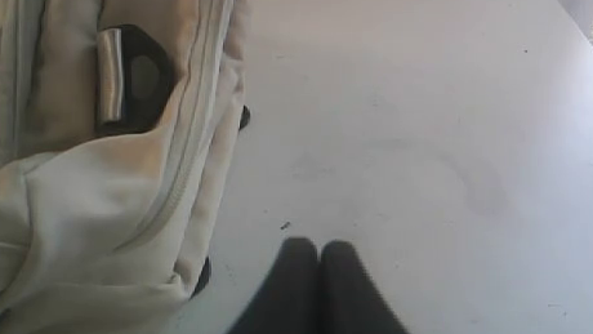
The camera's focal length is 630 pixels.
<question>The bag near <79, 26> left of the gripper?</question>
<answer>Yes.</answer>
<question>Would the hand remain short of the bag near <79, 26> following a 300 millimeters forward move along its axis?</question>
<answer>No.</answer>
